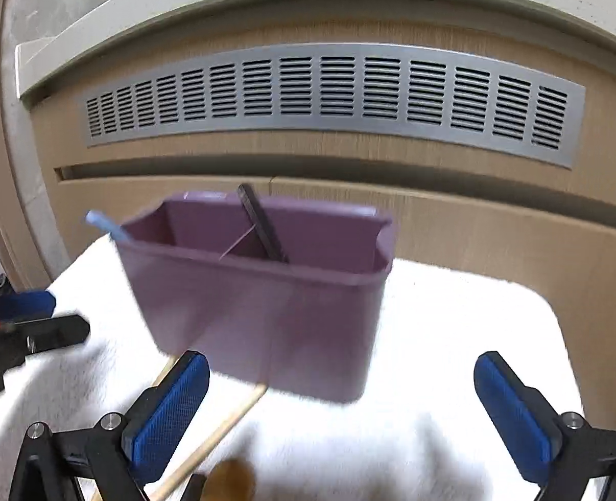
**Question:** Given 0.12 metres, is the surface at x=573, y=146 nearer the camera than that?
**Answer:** no

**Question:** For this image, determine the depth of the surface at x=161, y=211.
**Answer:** Maybe 0.232 metres.

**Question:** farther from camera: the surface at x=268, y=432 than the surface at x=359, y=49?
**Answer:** no

